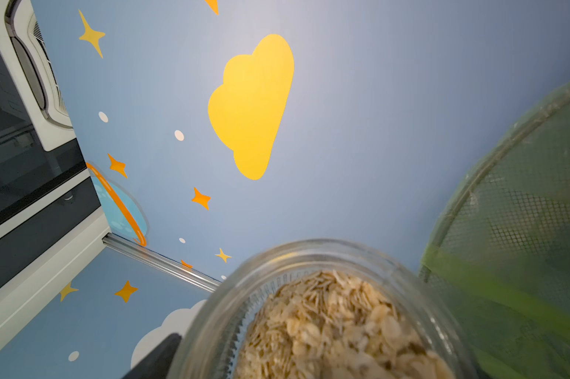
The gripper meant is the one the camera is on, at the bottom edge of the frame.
What's the camera's distance to the green liner at (x=556, y=229)? Tell me briefly.
Answer:
About 19.5 cm.
What direction, left or right, puts the gripper in line with the green liner at (x=556, y=229)? Tell me briefly.
Answer:
It's right for the green liner at (x=556, y=229).
